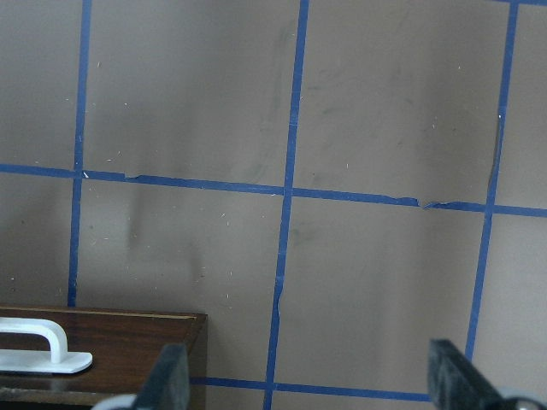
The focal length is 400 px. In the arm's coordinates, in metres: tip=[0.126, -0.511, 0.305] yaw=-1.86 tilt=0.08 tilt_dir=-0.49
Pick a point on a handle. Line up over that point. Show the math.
Handle: pixel (34, 325)
Going straight down, the gripper lands at: (284, 247)
Offset right in the image ≈ -0.223 m
Offset up in the image ≈ -0.047 m
Image right, in the arm's axes = (cos(yaw), sin(yaw)) = (cos(-1.86), sin(-1.86)) = (-0.285, -0.958)
Image up, in the arm's axes = (-sin(yaw), cos(yaw)) = (0.958, -0.285)
Move = offset right × image right + offset up × image up = -0.223 × (-0.285, -0.958) + (-0.047) × (0.958, -0.285) = (0.019, 0.227) m
Goal = tip + move = (0.126, -0.511) + (0.019, 0.227) = (0.145, -0.284) m
Length of the move = √(0.019² + 0.227²) = 0.228 m
Lined up before moving (within 0.02 m)? 0.228 ≥ 0.02, so no
